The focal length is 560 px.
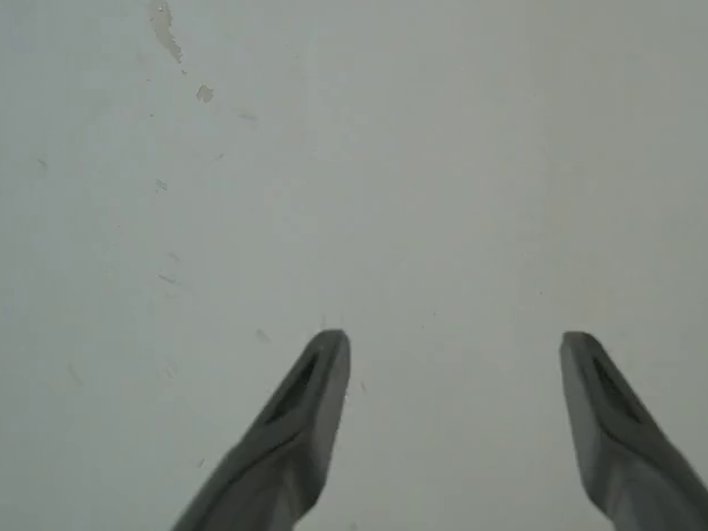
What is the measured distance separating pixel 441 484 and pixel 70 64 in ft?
1.79

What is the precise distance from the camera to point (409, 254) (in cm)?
54.0

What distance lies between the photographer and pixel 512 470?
538 millimetres

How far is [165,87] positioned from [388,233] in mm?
253

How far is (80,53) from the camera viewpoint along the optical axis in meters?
0.59

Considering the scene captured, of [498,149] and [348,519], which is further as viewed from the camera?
[348,519]

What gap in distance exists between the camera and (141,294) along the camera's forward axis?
23.58 inches

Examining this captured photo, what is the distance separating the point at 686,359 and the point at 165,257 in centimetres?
52.1

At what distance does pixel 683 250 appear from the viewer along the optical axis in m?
0.49

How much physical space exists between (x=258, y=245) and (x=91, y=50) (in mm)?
243

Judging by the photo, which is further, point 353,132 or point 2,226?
point 2,226

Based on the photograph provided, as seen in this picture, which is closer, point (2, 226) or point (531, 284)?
point (531, 284)

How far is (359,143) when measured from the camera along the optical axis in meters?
0.54

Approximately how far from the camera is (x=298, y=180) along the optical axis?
55.6 cm

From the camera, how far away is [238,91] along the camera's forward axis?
0.56 metres

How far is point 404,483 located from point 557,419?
0.550ft

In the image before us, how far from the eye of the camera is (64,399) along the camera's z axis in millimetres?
627

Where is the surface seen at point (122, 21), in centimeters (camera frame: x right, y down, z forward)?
(-21.5, -23.0, 57.4)

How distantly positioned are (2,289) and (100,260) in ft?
0.36

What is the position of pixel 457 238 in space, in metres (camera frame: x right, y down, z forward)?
(0.099, -0.026, 0.530)

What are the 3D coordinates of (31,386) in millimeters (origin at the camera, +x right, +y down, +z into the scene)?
(-327, 125, 633)
